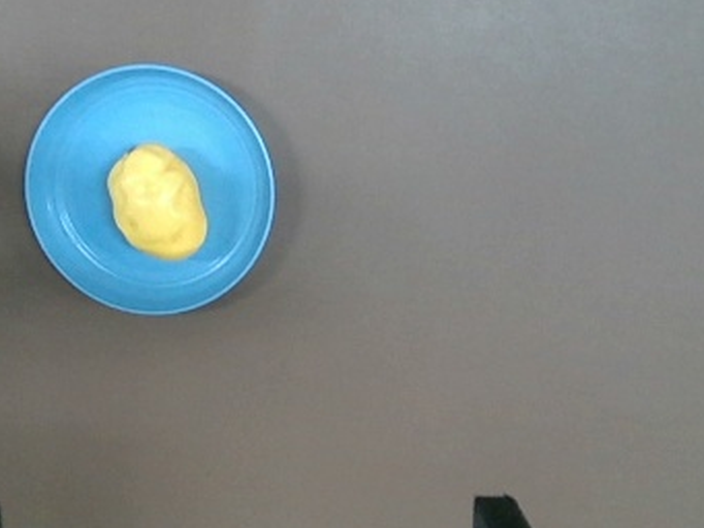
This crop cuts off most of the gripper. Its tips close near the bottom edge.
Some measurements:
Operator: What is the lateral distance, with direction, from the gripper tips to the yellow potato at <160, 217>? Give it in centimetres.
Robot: 8.4 cm to the left to line up with the yellow potato at <160, 217>.
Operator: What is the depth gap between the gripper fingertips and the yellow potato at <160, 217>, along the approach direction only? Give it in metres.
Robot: Close to 0.439 m.
